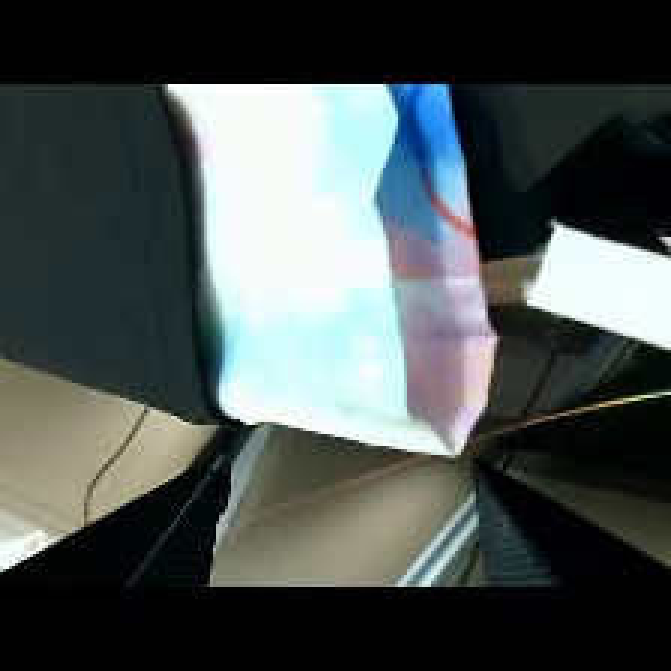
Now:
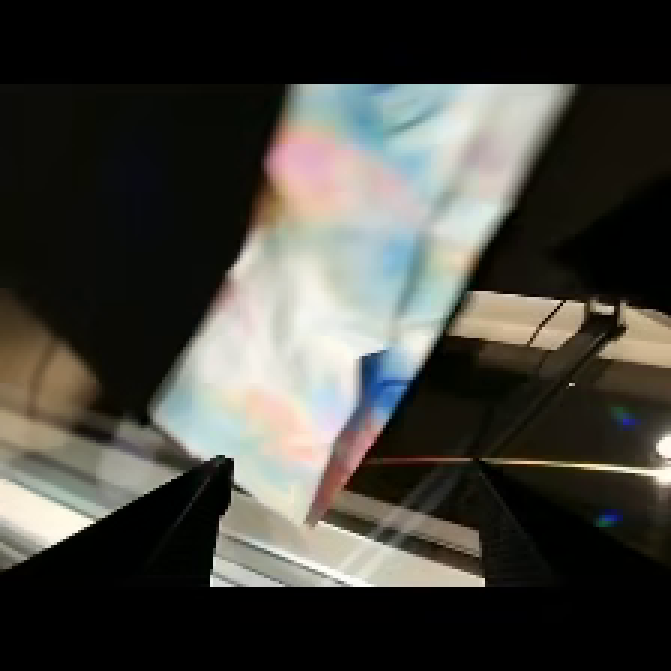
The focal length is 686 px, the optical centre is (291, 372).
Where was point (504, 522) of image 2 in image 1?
on the gripper
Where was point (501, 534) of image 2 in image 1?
on the gripper
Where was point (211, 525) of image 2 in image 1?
on the gripper
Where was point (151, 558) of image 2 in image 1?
on the gripper
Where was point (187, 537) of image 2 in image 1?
on the gripper
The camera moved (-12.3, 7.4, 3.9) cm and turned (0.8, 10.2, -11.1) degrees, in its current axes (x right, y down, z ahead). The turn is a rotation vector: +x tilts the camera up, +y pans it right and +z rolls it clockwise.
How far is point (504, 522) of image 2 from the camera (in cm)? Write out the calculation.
In image 1: it moves with the camera, so can't triangulate
Estimated depth ≈ 13.7 cm
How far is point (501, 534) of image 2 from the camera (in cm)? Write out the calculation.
In image 1: it moves with the camera, so can't triangulate
Estimated depth ≈ 13.9 cm
